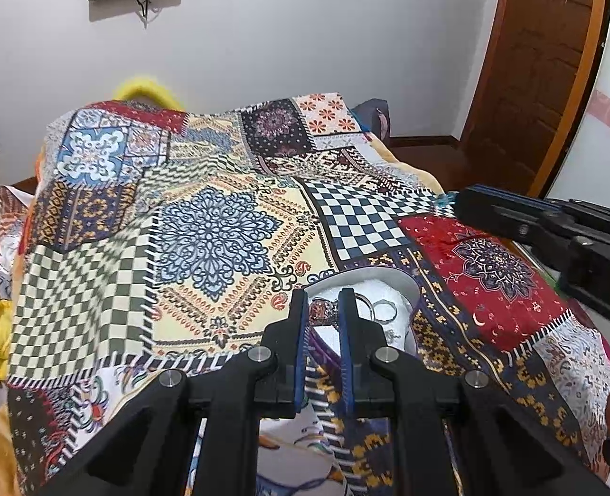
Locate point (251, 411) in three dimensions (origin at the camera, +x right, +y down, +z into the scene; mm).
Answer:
(-14, 40, 63)

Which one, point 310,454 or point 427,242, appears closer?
point 310,454

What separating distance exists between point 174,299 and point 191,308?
17 millimetres

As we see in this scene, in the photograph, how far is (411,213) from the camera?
35.1cm

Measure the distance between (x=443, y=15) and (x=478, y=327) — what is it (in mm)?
1850

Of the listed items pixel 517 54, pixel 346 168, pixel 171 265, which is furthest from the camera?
pixel 517 54

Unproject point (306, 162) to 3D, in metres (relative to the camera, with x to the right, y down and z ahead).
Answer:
(0.003, -0.169, 0.563)

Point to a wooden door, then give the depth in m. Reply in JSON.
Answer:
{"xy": [538, 51], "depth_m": 0.999}

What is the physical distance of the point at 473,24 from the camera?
1.255 m

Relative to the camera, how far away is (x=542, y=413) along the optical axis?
148 millimetres

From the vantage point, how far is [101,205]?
35.3 centimetres

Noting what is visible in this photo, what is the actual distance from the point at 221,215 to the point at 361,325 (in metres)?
0.229

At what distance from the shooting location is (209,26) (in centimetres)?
92.0

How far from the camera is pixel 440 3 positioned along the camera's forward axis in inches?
43.41

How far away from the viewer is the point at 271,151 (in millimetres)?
588

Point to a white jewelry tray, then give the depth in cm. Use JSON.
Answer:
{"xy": [399, 281], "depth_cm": 23.2}

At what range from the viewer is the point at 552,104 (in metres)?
1.057

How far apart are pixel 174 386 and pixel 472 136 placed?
2245 millimetres

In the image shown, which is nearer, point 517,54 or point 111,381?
point 111,381

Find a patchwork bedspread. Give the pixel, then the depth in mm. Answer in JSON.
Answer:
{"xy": [210, 231], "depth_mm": 277}

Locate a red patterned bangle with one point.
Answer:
[323,311]
